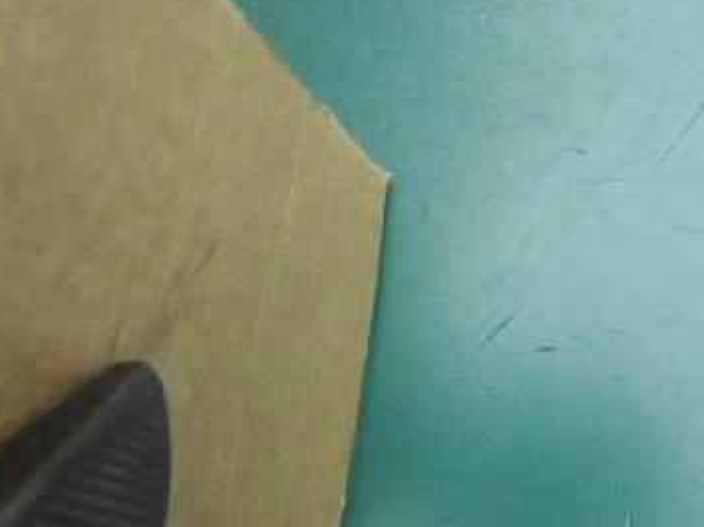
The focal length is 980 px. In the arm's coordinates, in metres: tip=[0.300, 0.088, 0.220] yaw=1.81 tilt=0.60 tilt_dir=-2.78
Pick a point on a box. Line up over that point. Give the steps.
Box: pixel (112, 227)
Where the gripper would land: (492, 423)
Offset right in the picture ~ -0.043 m
Offset up in the picture ~ 0.025 m
Picture right, in the arm's axes = (cos(yaw), sin(yaw)) = (cos(1.81), sin(1.81)) = (-0.237, 0.972)
Picture up, in the arm's axes = (-sin(yaw), cos(yaw)) = (-0.972, -0.237)
Move = offset right * picture right + offset up * picture up = -0.043 * (-0.237, 0.972) + 0.025 * (-0.972, -0.237) = (-0.014, -0.048) m
New position = tip + move = (0.300, 0.088) + (-0.014, -0.048) = (0.286, 0.040) m
Length of the move = sqrt((-0.014)**2 + (-0.048)**2) = 0.050 m
Lined up to begin with (within 0.02 m)? 0.050 >= 0.02, so no
